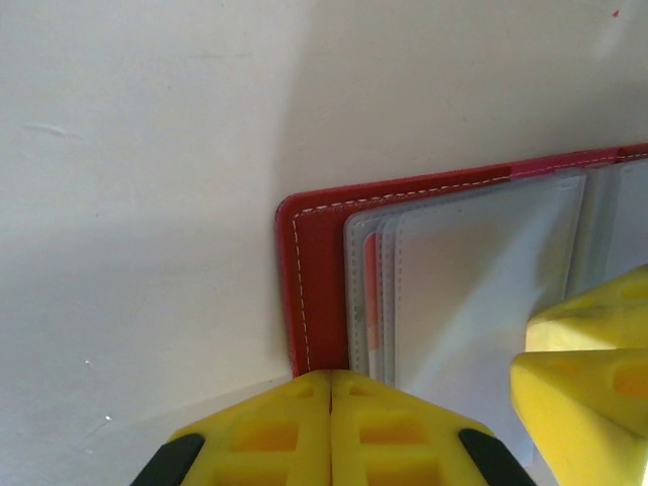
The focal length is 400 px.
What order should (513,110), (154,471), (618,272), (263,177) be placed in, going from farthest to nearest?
1. (618,272)
2. (513,110)
3. (263,177)
4. (154,471)

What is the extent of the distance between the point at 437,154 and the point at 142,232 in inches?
2.49

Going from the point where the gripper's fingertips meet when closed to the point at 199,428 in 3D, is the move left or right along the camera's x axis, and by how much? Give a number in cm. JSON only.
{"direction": "left", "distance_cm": 2.2}

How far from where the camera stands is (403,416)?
0.070 metres

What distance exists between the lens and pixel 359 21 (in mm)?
73

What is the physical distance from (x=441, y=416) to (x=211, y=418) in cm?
4.0

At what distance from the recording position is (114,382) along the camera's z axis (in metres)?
0.074

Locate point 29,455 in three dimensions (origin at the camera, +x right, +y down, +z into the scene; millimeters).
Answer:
(-53, 38, 71)

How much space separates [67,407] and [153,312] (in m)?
0.023

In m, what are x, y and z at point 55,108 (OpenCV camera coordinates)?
(-0.040, -0.020, 0.058)

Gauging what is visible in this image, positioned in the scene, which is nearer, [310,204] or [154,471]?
[154,471]

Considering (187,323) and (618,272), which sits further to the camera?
(618,272)

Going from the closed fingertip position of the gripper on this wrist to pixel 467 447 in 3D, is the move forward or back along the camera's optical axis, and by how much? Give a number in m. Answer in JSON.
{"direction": "back", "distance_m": 0.035}

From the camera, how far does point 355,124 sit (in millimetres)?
79

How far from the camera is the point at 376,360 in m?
0.091

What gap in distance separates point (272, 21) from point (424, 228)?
4.9 centimetres

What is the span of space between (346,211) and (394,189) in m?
0.013

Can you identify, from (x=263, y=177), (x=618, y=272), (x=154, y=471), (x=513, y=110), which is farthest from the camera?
(x=618, y=272)

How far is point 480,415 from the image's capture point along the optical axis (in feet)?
0.373

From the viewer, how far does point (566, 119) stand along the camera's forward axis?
4.06 inches

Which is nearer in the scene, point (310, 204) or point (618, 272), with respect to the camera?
point (310, 204)

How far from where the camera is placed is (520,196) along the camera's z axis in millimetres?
95

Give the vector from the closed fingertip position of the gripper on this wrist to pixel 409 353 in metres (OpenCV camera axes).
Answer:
(0.018, -0.009, 0.000)

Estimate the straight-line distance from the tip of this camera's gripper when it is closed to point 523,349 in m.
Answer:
0.060

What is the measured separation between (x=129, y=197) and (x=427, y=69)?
0.063m

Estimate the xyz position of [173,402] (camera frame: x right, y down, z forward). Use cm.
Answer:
(-3.1, 3.2, 8.0)

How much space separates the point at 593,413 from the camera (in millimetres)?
69
